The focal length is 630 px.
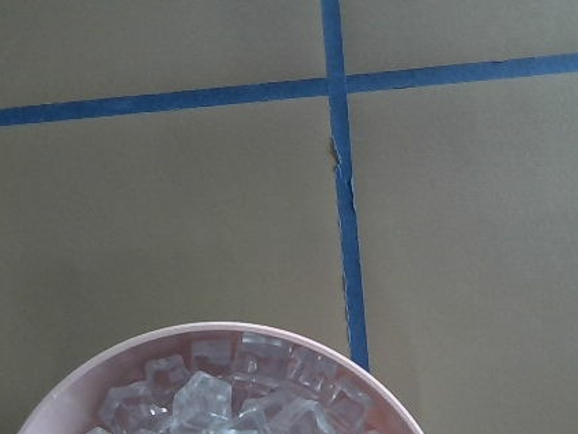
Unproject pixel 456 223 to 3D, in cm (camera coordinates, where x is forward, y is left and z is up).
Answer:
(35.5, -9.5, -0.4)

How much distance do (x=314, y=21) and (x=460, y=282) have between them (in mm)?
169

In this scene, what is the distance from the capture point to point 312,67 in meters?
0.36

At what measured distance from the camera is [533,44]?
0.35 metres

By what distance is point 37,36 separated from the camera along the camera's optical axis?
1.218ft

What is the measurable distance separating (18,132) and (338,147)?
0.18 meters

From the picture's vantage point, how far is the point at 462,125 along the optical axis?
0.36 meters

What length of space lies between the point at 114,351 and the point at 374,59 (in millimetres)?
212

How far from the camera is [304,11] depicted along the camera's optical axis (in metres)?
0.36

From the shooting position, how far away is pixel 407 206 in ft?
1.17

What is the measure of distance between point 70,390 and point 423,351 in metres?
0.19

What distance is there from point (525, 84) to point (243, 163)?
0.16 m

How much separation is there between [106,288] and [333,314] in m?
0.13

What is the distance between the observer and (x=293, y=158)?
0.36 m

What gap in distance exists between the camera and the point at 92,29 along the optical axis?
0.37m

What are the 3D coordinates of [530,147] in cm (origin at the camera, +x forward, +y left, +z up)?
(35.4, -13.5, 3.9)

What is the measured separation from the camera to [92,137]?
36.8 cm

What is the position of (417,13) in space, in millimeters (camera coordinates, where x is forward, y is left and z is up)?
(359, -72, 114)
